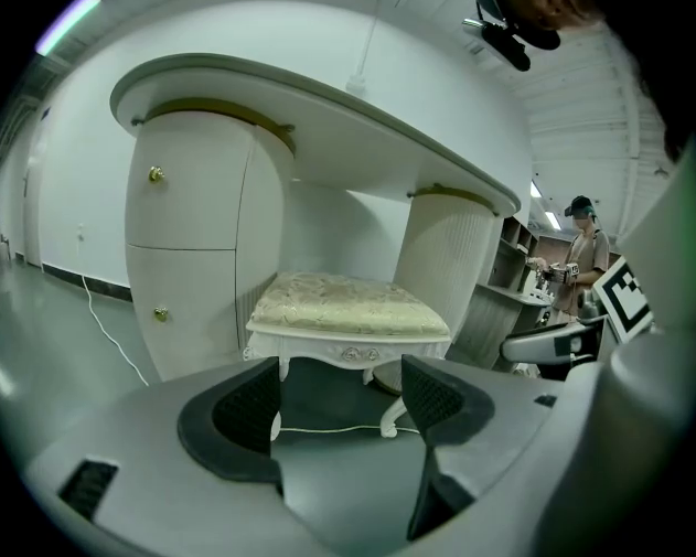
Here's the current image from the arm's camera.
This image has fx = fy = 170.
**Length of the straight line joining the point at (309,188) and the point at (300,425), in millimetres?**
884 millimetres

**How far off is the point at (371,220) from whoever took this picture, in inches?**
31 inches

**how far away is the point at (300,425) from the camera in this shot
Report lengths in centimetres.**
40 centimetres

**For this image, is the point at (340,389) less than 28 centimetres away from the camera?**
no

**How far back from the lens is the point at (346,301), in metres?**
0.27 metres

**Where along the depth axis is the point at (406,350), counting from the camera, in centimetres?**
28 centimetres

